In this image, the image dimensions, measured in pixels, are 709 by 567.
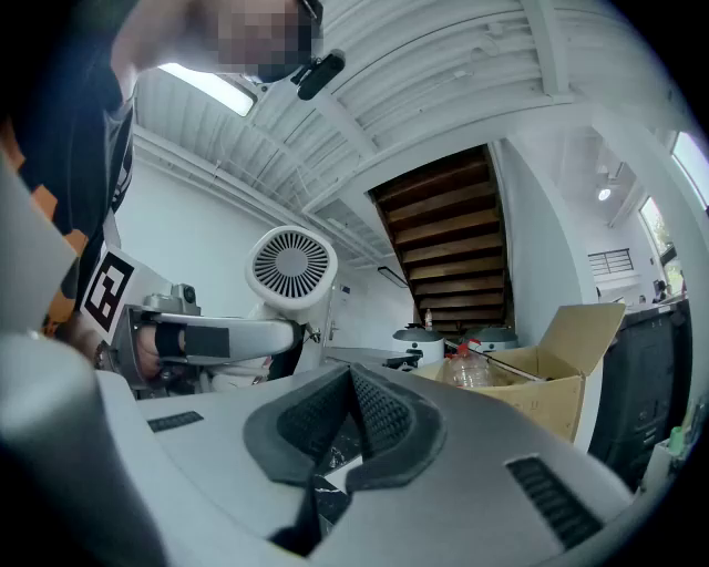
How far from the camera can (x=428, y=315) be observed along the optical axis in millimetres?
1668

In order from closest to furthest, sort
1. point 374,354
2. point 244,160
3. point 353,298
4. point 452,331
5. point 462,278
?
point 374,354
point 244,160
point 462,278
point 452,331
point 353,298

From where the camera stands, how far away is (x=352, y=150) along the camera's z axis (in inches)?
54.52

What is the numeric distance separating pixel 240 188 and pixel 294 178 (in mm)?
621

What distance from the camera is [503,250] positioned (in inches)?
55.84

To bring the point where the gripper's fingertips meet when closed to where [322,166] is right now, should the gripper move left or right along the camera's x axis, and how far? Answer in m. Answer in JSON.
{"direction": "left", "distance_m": 0.330}

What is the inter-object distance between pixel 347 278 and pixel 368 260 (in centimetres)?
54.1

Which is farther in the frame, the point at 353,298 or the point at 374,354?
the point at 353,298

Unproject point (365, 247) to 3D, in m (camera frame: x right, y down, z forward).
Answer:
(0.178, -0.536, 2.747)

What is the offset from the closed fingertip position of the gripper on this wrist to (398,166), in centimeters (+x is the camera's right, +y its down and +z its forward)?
(39.5, -105.1, 118.3)

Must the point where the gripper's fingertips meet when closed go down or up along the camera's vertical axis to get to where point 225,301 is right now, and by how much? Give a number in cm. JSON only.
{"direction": "down", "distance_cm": 21.2}

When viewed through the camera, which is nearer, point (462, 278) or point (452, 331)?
point (462, 278)

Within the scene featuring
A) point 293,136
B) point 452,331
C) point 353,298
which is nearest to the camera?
point 293,136

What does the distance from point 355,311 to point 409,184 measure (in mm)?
2492

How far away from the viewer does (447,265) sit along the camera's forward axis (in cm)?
194.2

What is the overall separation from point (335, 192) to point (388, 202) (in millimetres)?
592

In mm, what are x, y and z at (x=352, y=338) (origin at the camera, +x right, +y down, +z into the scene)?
(-29, 1157, 3192)

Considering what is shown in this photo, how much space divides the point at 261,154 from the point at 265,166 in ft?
0.542

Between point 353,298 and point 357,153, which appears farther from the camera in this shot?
point 353,298

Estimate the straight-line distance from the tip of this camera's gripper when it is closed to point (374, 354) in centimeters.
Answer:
100.4

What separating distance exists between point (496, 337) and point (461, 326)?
1096 millimetres

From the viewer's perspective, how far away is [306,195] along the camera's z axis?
201.0cm

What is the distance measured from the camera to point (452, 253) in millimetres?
1727

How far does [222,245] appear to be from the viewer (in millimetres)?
1723

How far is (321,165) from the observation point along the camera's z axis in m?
1.577

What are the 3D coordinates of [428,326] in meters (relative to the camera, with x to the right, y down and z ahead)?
(0.763, 0.481, 1.616)

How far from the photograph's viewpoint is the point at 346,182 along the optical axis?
58.83 inches
